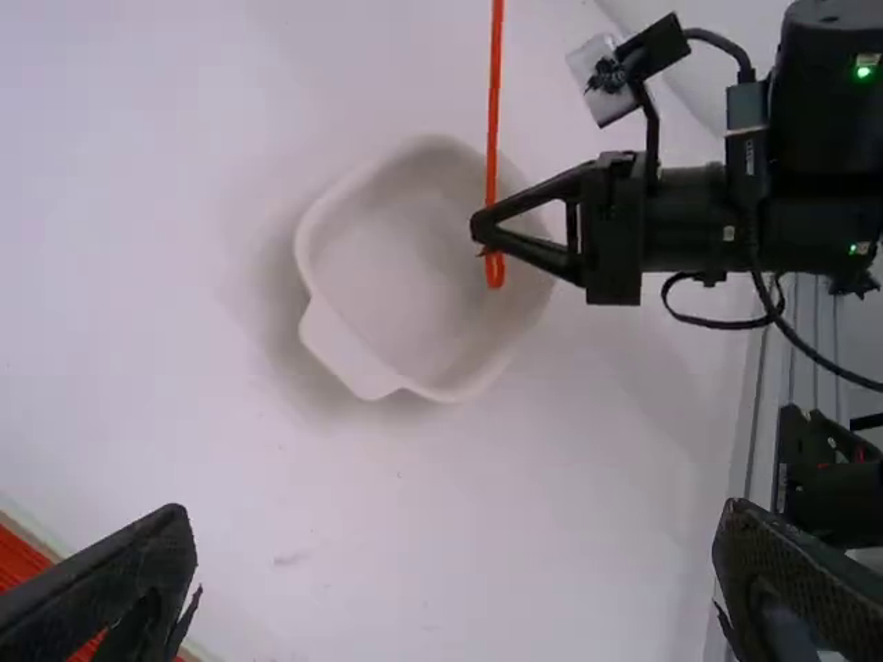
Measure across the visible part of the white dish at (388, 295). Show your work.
Actual span ≈ 15.2 cm
Edge pixels: (348, 175), (475, 391)
Span in pixels = √((475 - 348)² + (391 - 175)²) = 251 px
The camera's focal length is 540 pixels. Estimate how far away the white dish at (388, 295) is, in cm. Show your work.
Depth = focal length · actual span / span in pixels = 540 · 15.2 / 251 = 32.7 cm
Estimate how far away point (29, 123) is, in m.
0.272
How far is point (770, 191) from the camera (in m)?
0.249
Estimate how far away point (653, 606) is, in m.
0.373
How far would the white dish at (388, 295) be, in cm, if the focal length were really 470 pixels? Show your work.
Depth = focal length · actual span / span in pixels = 470 · 15.2 / 251 = 28.5 cm
